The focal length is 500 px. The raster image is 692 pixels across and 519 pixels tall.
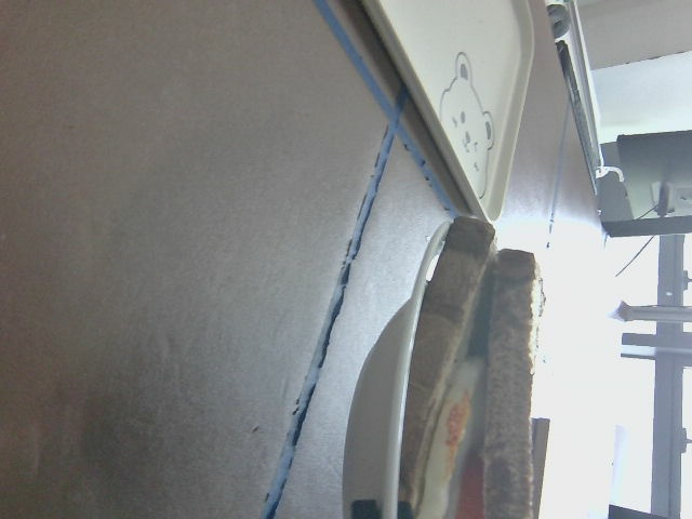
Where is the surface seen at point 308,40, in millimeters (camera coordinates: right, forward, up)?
(-20, 267, 118)

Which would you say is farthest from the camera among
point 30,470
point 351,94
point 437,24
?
point 437,24

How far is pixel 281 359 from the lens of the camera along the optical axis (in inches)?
9.97

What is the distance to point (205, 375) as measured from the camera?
212mm

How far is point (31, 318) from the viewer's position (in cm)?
15.6

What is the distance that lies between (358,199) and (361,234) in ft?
0.071

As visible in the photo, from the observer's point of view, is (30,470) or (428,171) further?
(428,171)

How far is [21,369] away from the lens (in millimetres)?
153

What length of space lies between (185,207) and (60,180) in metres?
0.051

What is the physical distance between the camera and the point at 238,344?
0.228 m

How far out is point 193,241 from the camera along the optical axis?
0.208m

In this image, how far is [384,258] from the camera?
0.338 meters

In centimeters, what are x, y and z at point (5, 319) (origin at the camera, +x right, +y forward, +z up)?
(-10.2, 15.0, -1.7)

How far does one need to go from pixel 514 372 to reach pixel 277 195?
0.143 m

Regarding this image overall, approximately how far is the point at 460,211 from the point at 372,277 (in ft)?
0.499

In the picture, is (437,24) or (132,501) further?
(437,24)

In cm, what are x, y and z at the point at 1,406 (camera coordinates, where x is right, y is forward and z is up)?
(-10.3, 14.9, -4.3)

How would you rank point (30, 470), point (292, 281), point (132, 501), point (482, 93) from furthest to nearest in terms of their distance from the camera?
point (482, 93) > point (292, 281) > point (132, 501) > point (30, 470)

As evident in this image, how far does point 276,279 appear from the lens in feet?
0.817

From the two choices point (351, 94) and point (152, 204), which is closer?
point (152, 204)

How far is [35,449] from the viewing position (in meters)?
0.157

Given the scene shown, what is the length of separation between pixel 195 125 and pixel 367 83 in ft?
0.470
